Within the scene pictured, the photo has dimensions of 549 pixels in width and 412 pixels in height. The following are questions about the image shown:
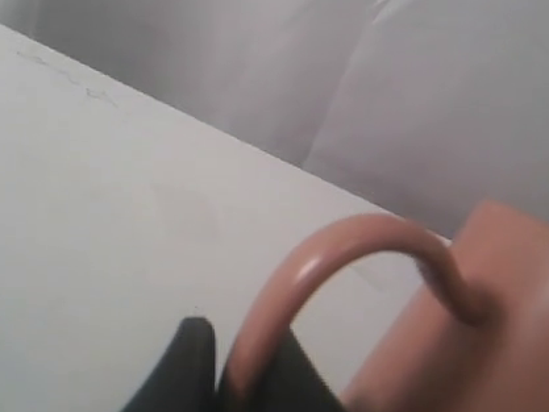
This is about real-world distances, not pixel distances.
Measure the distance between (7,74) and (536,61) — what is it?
1.131 feet

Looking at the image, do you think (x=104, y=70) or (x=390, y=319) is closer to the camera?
(x=390, y=319)

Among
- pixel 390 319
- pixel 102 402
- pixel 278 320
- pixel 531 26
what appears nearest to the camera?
pixel 278 320

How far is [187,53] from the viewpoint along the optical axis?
500 mm

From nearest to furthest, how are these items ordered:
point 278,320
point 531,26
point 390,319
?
1. point 278,320
2. point 390,319
3. point 531,26

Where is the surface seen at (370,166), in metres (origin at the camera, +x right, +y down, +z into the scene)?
(0.075, -0.031, 0.510)

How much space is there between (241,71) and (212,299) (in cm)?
27.3

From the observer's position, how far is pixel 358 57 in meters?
0.477

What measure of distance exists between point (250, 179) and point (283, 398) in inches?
11.56

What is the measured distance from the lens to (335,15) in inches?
18.39

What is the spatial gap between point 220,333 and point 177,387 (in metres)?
0.020

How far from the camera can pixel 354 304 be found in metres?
0.308

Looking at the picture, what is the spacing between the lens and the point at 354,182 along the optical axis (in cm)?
51.8

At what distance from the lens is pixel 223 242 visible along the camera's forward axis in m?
0.306

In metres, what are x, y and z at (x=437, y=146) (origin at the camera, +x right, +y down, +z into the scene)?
(0.121, -0.044, 0.494)

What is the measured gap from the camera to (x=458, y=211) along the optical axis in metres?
0.512

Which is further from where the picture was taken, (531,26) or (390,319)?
(531,26)

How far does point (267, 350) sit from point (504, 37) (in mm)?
410

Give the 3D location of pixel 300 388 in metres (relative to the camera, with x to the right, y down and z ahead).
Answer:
(0.004, 0.026, 0.092)

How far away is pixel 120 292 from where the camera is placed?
245 mm

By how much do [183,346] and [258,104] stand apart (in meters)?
0.417

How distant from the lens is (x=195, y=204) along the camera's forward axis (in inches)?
12.87
